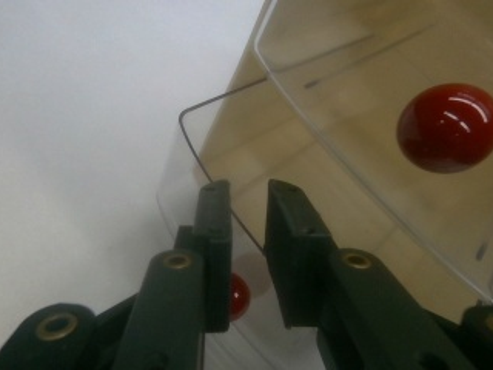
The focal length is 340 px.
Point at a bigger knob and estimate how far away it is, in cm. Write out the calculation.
Pixel: (449, 127)
Edges: (417, 95), (481, 159)
Span in the image = sqrt((481 - 417)^2 + (159 - 95)^2) = 91 px
True span: about 1.7 cm
Depth = focal length * true span / span in the image = 340 * 1.7 / 91 = 6.4 cm
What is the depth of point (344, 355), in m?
0.061
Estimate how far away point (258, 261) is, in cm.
18.7
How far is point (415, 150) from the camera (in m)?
0.067
